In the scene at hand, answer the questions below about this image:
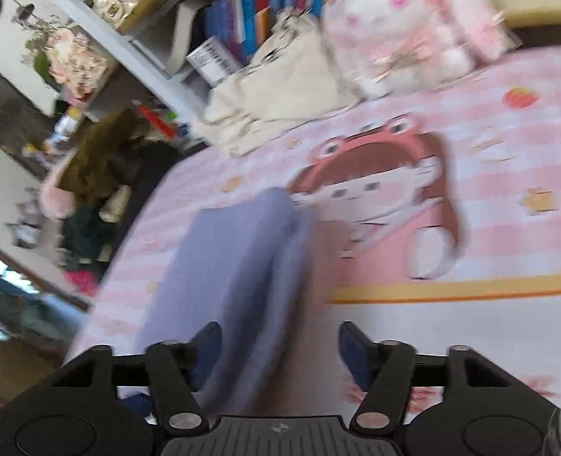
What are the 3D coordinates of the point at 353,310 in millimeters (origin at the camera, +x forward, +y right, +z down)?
(230, 55, 62)

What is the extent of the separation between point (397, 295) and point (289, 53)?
40.0cm

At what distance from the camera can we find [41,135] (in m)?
1.49

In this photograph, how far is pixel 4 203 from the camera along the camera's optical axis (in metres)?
1.85

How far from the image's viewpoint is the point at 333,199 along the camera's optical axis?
1.051 feet

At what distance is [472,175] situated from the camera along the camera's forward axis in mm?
230

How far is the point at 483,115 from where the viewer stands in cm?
25.8

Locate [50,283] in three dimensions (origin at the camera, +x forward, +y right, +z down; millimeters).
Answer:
(2089, -1889, 417)

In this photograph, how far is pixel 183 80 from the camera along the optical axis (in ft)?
1.98

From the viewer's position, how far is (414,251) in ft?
0.75

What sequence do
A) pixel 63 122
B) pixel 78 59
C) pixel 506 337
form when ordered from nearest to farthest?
pixel 506 337 → pixel 78 59 → pixel 63 122

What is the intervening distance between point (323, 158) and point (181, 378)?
33.9cm

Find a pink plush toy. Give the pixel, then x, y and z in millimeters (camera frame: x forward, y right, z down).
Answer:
(399, 31), at (286, 130, -219)

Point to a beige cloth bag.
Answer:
[280,82]

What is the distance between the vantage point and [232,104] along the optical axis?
1.724ft

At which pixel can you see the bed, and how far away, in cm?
(502, 309), 15.9 cm

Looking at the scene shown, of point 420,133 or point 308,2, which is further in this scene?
point 308,2

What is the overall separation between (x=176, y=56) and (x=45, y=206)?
607 millimetres

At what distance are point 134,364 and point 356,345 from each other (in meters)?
0.07

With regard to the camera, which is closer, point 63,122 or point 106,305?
point 106,305
